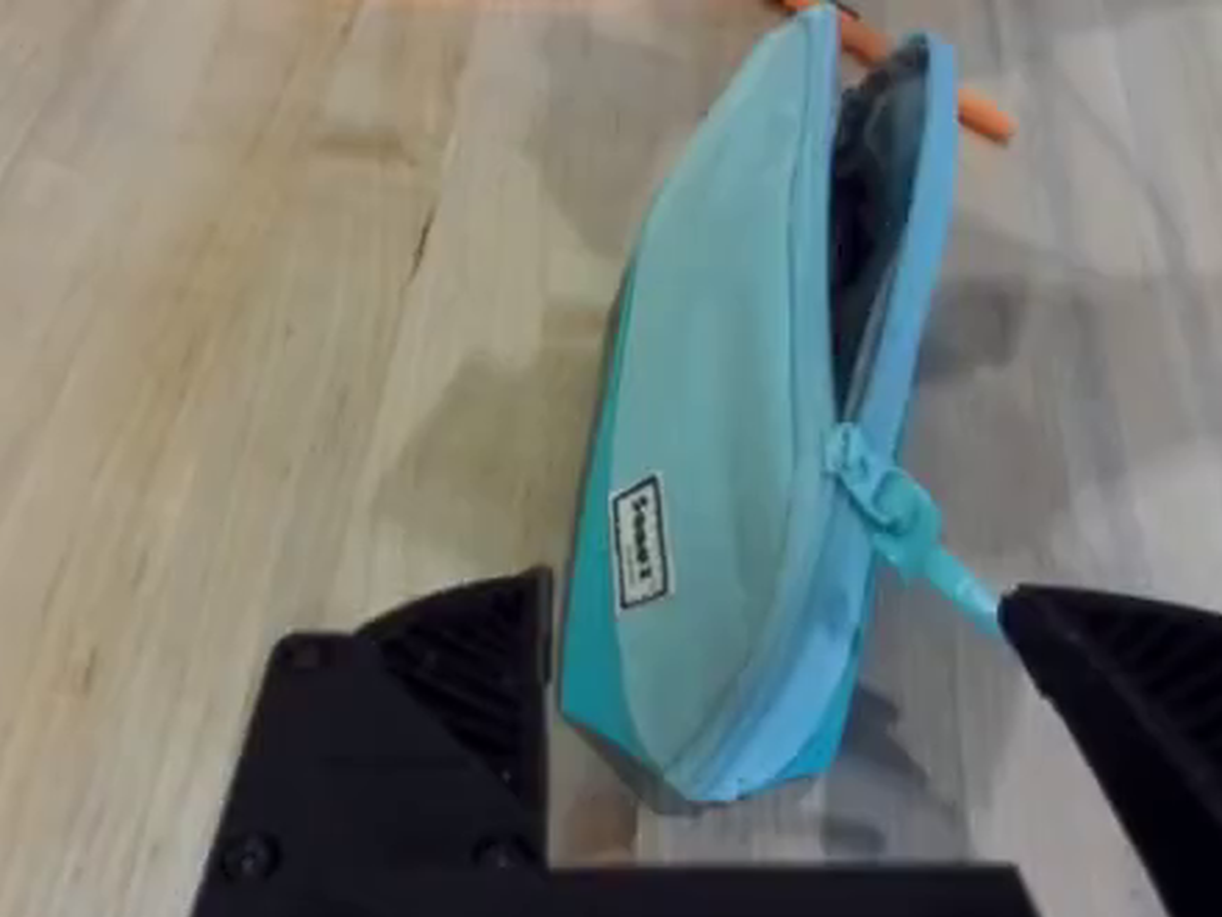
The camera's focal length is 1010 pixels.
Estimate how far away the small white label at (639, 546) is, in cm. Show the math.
Physical size ~ 3.0 cm
Edge pixels: (632, 487), (646, 600)
Size in pixels = sqrt((646 - 632)**2 + (600 - 487)**2) = 114 px
Distance = focal length * physical size / size in pixels = 1010 * 3.0 / 114 = 26.6 cm
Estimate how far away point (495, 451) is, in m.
0.311
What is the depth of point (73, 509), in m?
0.282
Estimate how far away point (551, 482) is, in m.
0.309
